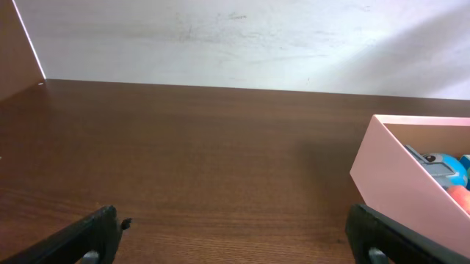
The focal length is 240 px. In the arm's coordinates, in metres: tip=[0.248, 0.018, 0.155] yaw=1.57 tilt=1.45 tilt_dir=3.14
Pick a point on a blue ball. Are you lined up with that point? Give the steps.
Blue ball: pixel (460, 168)
Where the gripper would land if lowered straight down: below the image
Offset right in the image ≈ 0.284 m
Offset up in the image ≈ 0.163 m
Image right, in the arm's axes = (cos(yaw), sin(yaw)) = (cos(1.57), sin(1.57)) = (0.001, 1.000)
Image up, in the arm's axes = (-sin(yaw), cos(yaw)) = (-1.000, 0.001)
Move = offset right · image right + offset up · image up = 0.284 · (0.001, 1.000) + 0.163 · (-1.000, 0.001) = (-0.163, 0.284) m
Goal = tip + move = (0.248, 0.018) + (-0.163, 0.284) = (0.085, 0.302) m
Length of the move = √((-0.163)² + 0.284²) = 0.327 m
Lined up (within 0.02 m)? 0.327 ≥ 0.02, so no
